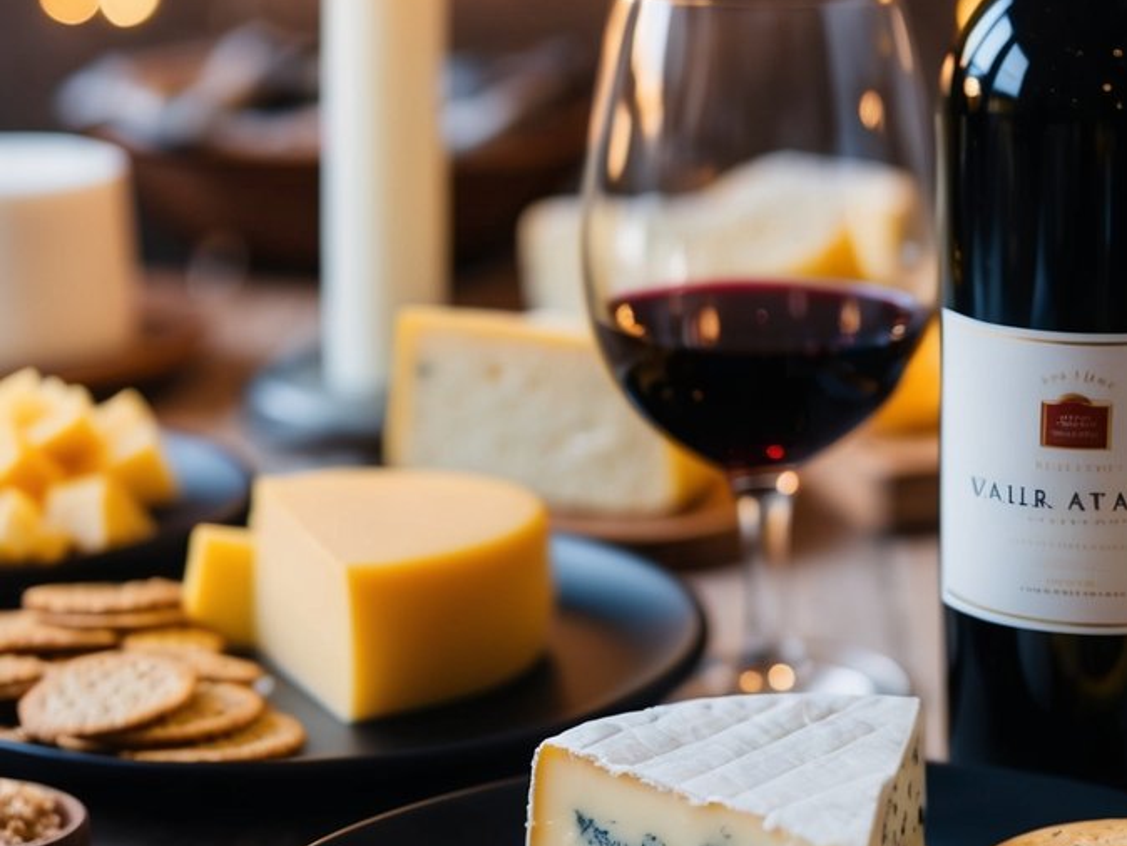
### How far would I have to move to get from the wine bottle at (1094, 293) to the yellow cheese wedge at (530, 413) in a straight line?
12.9 in.

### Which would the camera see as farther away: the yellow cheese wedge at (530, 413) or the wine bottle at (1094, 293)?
The yellow cheese wedge.

